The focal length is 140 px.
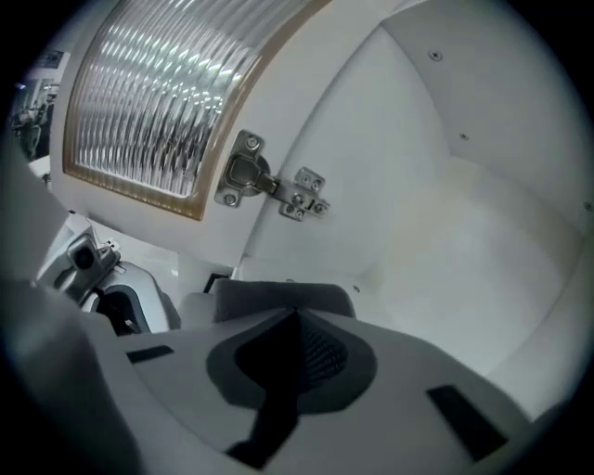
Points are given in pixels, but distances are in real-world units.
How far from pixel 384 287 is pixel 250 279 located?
0.226 m

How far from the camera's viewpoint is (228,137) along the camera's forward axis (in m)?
0.083

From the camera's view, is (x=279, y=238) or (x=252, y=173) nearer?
(x=252, y=173)

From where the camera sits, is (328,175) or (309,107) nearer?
(309,107)

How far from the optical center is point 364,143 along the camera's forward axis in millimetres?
112

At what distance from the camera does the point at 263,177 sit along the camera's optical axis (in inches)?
4.10

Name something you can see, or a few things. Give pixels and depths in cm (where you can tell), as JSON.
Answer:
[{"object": "shelf", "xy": [445, 279]}, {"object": "hinge", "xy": [252, 183], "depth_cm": 10.6}]

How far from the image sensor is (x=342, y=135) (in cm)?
10.4

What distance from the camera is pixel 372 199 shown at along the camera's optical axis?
154 mm

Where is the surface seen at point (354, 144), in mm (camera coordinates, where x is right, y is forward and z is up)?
(51, 110, 86)

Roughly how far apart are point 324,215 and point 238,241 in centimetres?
9.2

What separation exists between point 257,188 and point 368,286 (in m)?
0.245

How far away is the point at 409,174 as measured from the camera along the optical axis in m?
0.149

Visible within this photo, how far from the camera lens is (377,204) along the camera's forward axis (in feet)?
0.526

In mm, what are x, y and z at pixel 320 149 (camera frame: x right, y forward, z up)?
(18, 107, 74)

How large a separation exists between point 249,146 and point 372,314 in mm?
265

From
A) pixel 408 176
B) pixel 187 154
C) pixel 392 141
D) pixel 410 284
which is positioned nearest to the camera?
pixel 187 154

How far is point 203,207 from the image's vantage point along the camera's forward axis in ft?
0.348
